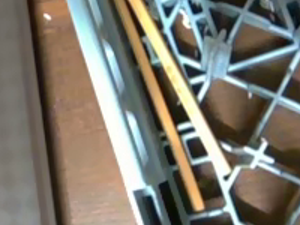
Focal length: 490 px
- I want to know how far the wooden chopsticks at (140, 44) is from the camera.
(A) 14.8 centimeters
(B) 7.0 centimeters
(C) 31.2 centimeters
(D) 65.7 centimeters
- (C) 31.2 centimeters
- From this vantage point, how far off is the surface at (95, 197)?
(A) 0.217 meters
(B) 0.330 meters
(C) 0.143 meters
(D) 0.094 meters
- (B) 0.330 meters
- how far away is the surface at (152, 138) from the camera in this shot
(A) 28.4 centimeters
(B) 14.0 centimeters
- (A) 28.4 centimeters
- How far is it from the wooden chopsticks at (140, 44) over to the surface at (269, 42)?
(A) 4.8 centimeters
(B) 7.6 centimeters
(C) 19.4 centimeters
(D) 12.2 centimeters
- (B) 7.6 centimeters
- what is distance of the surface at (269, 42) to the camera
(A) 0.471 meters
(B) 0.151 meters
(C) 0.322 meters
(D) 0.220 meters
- (C) 0.322 meters
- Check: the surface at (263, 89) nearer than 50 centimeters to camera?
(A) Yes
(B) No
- (A) Yes
